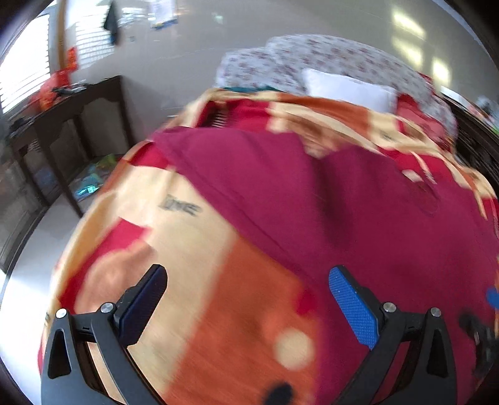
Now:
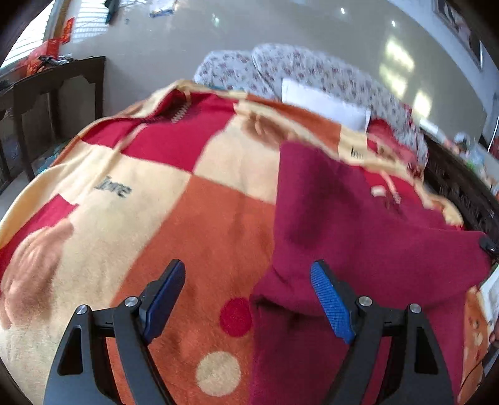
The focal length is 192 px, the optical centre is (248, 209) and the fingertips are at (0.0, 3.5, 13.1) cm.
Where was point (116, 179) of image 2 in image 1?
[181, 198]
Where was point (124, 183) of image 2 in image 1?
[190, 201]
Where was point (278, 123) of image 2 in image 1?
[313, 121]
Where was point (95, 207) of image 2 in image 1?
[168, 226]
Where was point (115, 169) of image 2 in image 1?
[175, 188]
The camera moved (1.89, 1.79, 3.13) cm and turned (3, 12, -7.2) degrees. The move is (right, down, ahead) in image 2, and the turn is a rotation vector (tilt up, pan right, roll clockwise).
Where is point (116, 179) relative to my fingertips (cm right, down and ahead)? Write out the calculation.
Match in image 1: (181, 198)
Lens distortion: too large to triangulate
Depth by eye ≈ 17.6 cm
Right of the camera ≈ -14.8 cm
Down from the camera ≈ -3.4 cm
From the fingertips = (right, down, depth) - fingertips = (-14.8, -3.4, 17.6) - (0.0, 3.5, 13.1) = (-14.8, -6.9, 4.5) cm
Between the fingers? no
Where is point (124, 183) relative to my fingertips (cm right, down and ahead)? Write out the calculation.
Match in image 1: (190, 201)
Lens distortion: too large to triangulate
Depth by eye ≈ 17.4 cm
Right of the camera ≈ -13.3 cm
Down from the camera ≈ -2.9 cm
From the fingertips = (right, down, depth) - fingertips = (-13.3, -2.9, 17.4) - (0.0, 3.5, 13.1) = (-13.3, -6.4, 4.3) cm
Between the fingers? no
